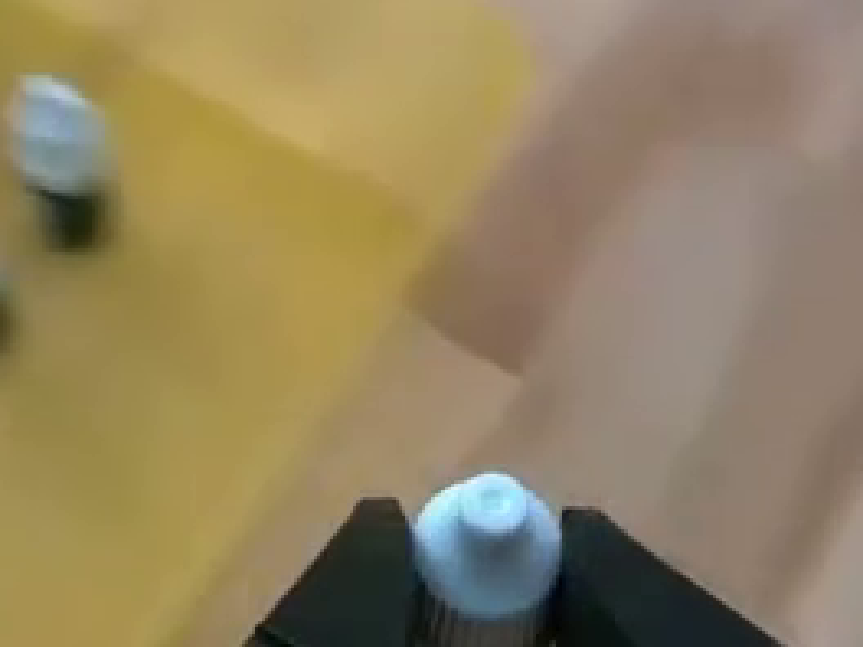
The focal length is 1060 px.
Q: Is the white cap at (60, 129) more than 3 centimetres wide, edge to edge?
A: Nope
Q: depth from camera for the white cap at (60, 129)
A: 0.226 metres
